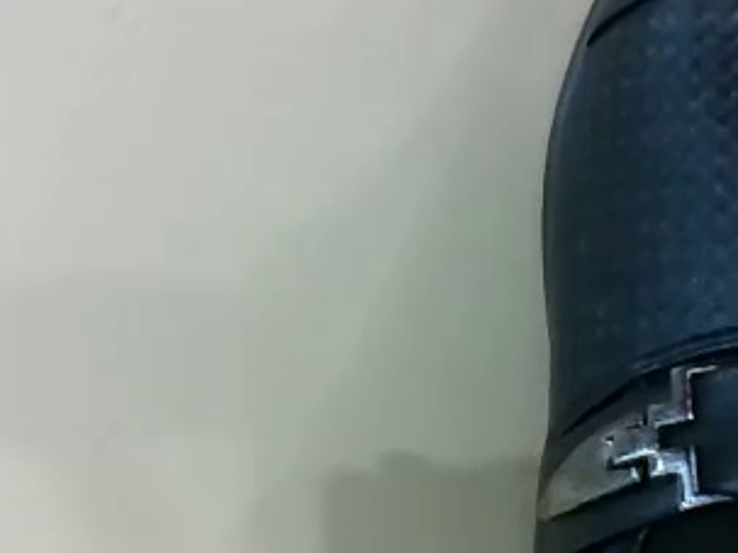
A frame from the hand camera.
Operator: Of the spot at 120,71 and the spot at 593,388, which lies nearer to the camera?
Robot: the spot at 593,388
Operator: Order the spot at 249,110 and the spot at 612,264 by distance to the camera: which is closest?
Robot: the spot at 612,264
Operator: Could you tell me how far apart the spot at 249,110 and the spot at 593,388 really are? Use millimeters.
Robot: approximately 105 mm
